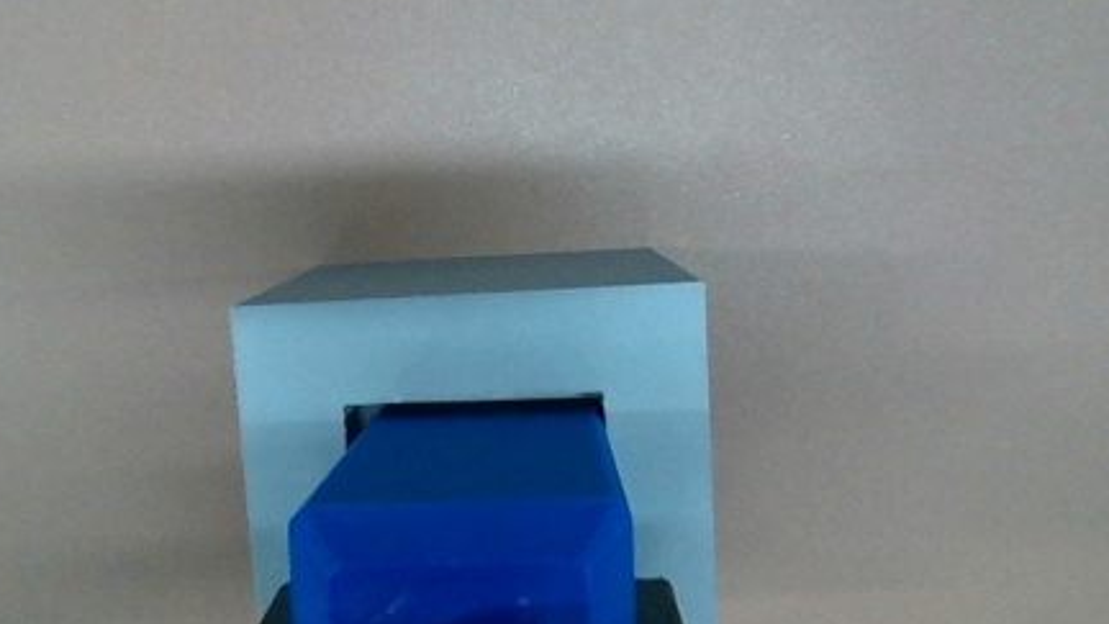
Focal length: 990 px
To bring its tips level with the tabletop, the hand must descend 4.6 inches.
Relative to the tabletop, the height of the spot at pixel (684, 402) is 3.0 inches.
